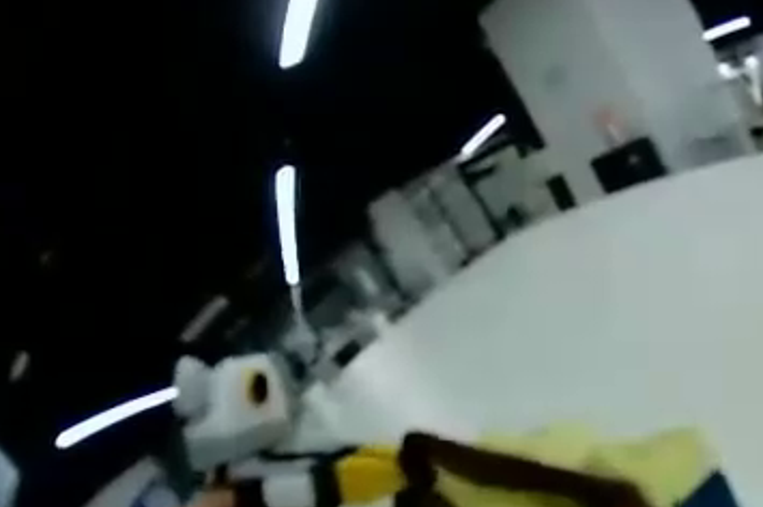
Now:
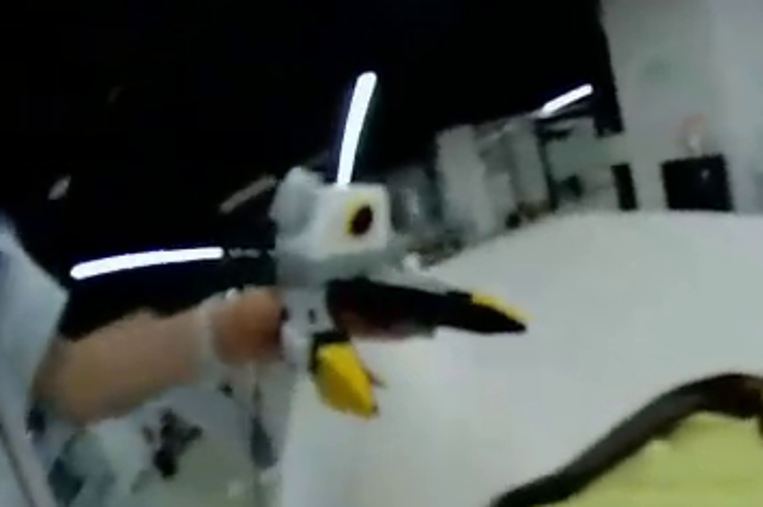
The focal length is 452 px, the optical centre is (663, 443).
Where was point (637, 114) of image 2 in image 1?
[552, 125]
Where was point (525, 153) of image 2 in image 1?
[458, 200]
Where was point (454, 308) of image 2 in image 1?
moved
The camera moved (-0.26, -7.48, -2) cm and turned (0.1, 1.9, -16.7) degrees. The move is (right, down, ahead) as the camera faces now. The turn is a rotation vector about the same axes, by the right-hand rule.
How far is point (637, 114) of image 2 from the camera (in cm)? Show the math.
In image 1: (552, 125)
Lens distortion: too large to triangulate
Depth by eye ~ 246.1 cm
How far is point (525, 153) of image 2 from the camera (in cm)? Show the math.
In image 1: (458, 200)
Lens distortion: too large to triangulate
Depth by eye ~ 468.0 cm
